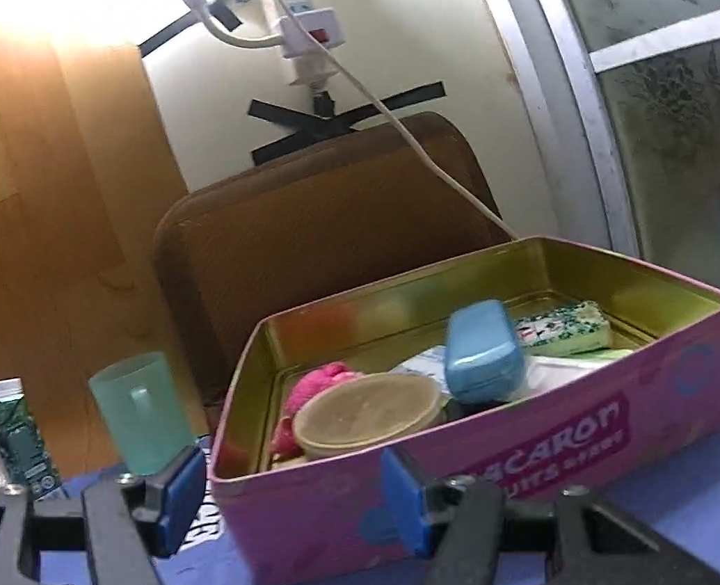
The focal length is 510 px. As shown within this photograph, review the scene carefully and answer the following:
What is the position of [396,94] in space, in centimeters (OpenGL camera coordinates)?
(4.5, 21.7, -54.0)

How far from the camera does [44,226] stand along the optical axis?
468mm

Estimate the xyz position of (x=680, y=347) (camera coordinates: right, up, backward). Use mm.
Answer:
(155, -23, -214)

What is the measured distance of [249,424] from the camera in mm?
333

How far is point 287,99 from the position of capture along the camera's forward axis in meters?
0.510

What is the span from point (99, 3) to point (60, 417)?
0.465 meters

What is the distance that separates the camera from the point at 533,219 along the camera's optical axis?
0.599 meters

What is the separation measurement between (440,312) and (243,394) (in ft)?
0.782

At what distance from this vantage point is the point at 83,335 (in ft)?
1.622

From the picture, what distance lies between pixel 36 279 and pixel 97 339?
0.312 feet

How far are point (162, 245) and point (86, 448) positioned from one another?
0.783 feet

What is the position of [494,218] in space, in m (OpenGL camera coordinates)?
(0.148, 0.081, -0.551)

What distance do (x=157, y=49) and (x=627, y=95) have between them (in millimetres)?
491

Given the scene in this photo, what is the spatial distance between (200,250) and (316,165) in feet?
0.463

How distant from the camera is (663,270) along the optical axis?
0.298 metres

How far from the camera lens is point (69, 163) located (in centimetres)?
46.5

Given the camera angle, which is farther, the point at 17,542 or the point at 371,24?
the point at 371,24

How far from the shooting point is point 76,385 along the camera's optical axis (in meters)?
0.498

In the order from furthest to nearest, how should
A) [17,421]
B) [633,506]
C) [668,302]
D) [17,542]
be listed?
[17,421], [668,302], [633,506], [17,542]

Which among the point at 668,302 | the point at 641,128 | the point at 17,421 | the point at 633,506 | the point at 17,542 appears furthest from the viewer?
the point at 641,128

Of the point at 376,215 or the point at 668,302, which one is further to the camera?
the point at 376,215

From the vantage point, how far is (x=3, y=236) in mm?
456

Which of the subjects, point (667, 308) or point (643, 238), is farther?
point (643, 238)
